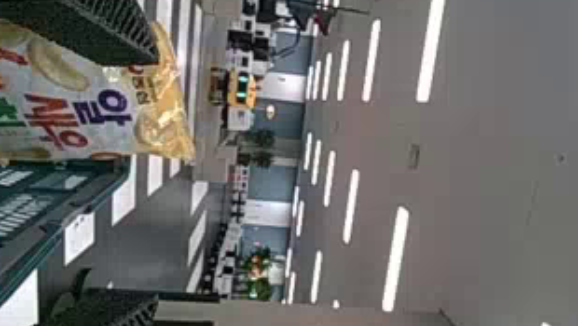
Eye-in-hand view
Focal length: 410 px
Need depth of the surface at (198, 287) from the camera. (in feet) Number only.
27.8
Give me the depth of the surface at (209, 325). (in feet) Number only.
7.7
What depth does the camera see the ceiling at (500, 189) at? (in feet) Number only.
8.7
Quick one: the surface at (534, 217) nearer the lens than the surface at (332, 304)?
Yes.
